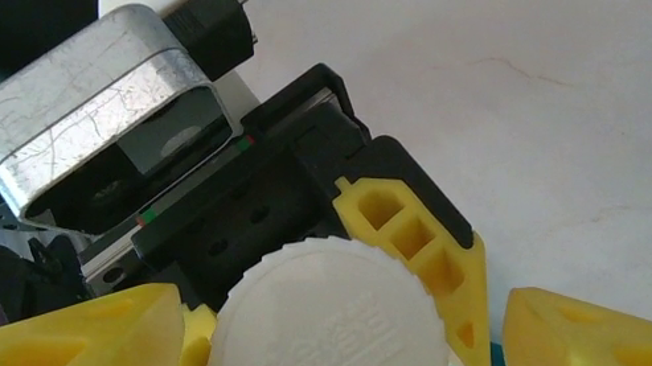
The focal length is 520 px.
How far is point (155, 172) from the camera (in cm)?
11.8
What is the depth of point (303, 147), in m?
0.152
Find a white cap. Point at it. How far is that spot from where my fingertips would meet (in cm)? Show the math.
Where the fingertips would meet: at (343, 309), depth ≈ 9.4 cm
White cap: at (331, 345), depth ≈ 8.6 cm
Ahead = object depth - fingertip depth = 8.6 - 9.4 = -0.8 cm
Right of the fingertips ≈ -0.2 cm
Down from the fingertips ≈ 0.3 cm
Straight-line distance = sqrt(ahead^2 + right^2 + down^2) = sqrt((-0.8)^2 + (-0.2)^2 + 0.3^2) = 0.9 cm
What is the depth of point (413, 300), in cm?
8.9
